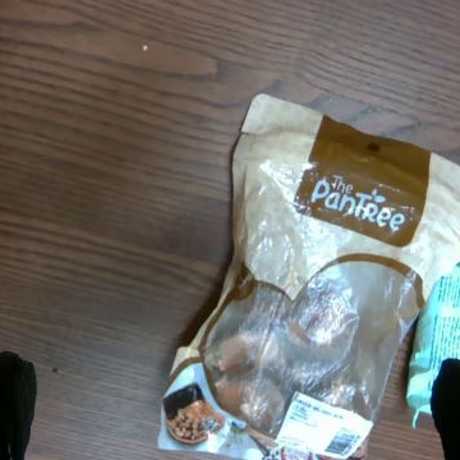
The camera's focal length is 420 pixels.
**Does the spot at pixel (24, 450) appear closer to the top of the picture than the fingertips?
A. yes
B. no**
B.

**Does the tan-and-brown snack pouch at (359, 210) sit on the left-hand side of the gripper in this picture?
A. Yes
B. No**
B.

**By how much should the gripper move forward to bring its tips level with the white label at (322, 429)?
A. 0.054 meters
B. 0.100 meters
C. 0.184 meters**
B.

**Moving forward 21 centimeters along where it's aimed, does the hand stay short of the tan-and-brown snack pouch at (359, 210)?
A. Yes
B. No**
B.

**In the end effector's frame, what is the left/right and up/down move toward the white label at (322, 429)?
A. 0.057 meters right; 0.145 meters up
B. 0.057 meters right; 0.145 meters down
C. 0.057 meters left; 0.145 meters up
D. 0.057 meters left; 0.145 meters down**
B.

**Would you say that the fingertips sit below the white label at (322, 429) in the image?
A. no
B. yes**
A.

